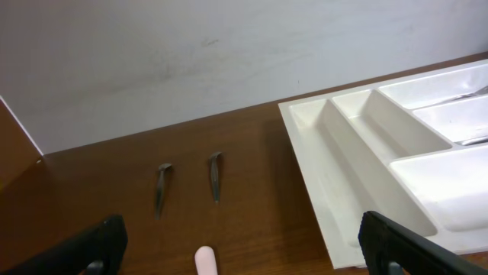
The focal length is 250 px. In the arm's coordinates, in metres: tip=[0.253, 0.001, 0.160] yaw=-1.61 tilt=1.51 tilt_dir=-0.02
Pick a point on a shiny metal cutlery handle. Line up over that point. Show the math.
Shiny metal cutlery handle: at (214, 167)
Where the gripper would land: below the picture
Offset right in the picture ≈ -0.090 m
Offset up in the picture ≈ 0.281 m
Picture right, in the arm's axes = (cos(yaw), sin(yaw)) = (cos(-1.61), sin(-1.61)) = (-0.039, -0.999)
Picture up, in the arm's axes = (-sin(yaw), cos(yaw)) = (0.999, -0.039)
Move = offset right × picture right + offset up × picture up = -0.090 × (-0.039, -0.999) + 0.281 × (0.999, -0.039) = (0.284, 0.079) m
New position = tip + move = (0.253, 0.001) + (0.284, 0.079) = (0.537, 0.080) m
Length of the move = √(0.284² + 0.079²) = 0.295 m
Lined up already (within 0.02 m)? 0.295 ≥ 0.02, so no
